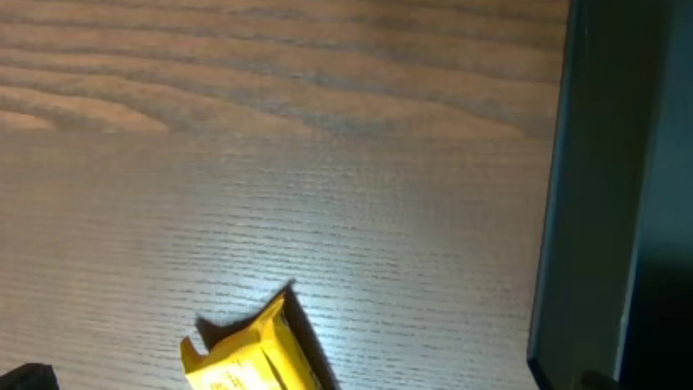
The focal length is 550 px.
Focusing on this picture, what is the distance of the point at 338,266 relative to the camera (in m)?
0.256

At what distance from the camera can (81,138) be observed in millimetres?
260

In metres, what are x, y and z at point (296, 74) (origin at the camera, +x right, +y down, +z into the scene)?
(-0.023, -0.054, 0.245)

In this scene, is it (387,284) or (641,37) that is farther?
(387,284)

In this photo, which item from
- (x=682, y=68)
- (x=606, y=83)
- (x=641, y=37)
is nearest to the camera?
(x=641, y=37)

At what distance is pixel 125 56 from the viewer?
0.252m

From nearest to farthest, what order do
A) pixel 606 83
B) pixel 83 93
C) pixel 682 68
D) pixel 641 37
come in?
pixel 641 37, pixel 606 83, pixel 682 68, pixel 83 93

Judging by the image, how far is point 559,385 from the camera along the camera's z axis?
215mm

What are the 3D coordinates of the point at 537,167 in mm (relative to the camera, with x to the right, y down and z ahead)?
(81, -12, 241)

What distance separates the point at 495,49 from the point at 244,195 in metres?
0.128

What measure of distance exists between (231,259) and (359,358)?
78 mm

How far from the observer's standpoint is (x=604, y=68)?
0.645ft

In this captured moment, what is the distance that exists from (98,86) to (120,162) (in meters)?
0.038

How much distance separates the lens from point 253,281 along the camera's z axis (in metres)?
0.261

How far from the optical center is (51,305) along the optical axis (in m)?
0.275

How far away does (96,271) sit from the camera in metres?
0.270

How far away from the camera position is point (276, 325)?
244 mm

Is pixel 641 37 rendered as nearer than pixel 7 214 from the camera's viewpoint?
Yes

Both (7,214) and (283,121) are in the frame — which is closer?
(283,121)

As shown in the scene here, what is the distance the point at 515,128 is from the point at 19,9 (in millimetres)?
239

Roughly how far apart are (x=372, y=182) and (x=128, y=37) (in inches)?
5.23

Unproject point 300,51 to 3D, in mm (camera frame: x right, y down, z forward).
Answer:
(-21, -64, 243)

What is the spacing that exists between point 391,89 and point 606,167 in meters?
0.094
